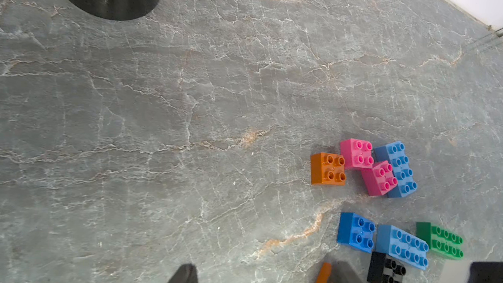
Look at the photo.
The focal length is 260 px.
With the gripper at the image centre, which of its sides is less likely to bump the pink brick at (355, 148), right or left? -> Left
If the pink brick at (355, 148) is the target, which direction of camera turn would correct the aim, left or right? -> Right
